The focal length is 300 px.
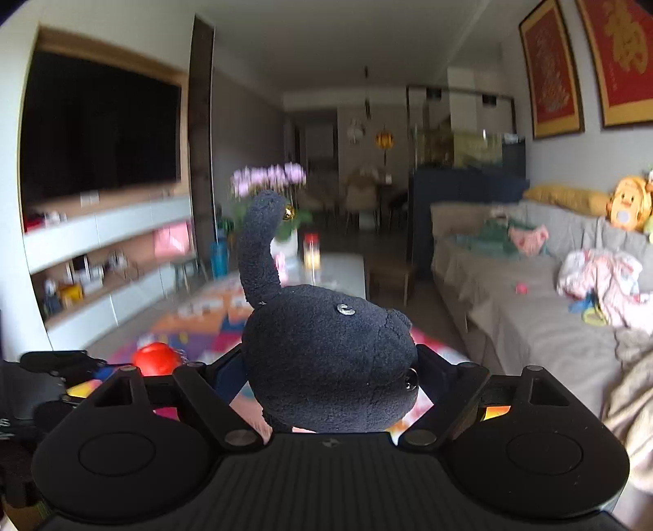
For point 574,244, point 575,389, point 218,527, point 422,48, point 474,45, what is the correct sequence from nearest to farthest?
1. point 218,527
2. point 575,389
3. point 574,244
4. point 474,45
5. point 422,48

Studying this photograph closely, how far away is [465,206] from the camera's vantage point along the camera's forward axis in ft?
6.375

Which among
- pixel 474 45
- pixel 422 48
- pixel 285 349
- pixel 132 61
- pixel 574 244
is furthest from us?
pixel 422 48

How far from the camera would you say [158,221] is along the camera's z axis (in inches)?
83.91

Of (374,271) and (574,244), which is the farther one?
(374,271)

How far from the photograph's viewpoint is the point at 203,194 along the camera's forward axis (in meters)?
2.770

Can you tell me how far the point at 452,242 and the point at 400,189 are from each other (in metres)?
2.703

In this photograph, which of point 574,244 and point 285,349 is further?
point 574,244

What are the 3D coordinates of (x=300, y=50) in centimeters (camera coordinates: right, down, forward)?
(-39.5, -297.6, 318.7)

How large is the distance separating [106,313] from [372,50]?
13.461ft

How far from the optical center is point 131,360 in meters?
0.468

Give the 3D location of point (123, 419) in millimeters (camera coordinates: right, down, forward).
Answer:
(-48, 33, 53)

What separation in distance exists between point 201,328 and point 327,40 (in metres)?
3.782

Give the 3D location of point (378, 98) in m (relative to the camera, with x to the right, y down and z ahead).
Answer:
(0.871, -3.265, 4.848)

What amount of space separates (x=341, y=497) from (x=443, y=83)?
14.673 feet

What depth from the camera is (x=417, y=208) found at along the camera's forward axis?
7.138 ft

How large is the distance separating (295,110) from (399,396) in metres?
6.059

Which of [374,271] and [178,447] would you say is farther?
[374,271]

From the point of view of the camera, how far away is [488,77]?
2477 mm

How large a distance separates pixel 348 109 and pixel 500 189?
4144 mm

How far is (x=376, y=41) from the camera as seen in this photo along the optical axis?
9.418ft

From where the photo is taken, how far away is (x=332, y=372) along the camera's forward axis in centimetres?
9.7

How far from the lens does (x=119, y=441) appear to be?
1.78 inches
